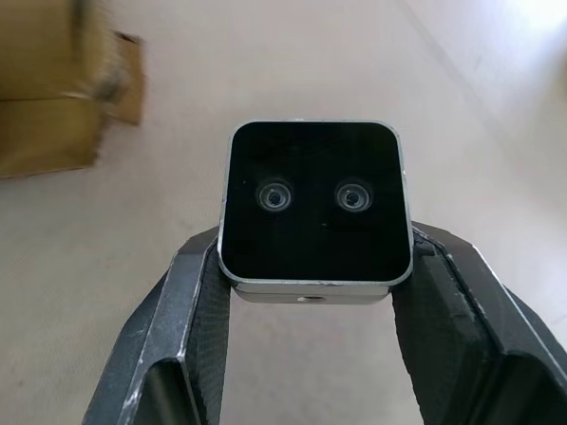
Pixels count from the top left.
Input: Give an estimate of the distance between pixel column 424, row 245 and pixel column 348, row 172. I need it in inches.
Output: About 0.9 in.
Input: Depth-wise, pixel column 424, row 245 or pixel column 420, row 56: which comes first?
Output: Going with pixel column 424, row 245.
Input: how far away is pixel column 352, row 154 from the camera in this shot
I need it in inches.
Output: Somewhere near 3.5 in.
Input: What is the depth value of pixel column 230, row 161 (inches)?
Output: Maybe 3.5 in.
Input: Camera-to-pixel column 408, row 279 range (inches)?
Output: 3.2 in or so.
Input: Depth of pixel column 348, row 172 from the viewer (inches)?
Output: The camera is 3.5 in from pixel column 348, row 172.
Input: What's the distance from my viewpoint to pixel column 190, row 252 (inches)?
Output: The camera is 3.2 in from pixel column 190, row 252.
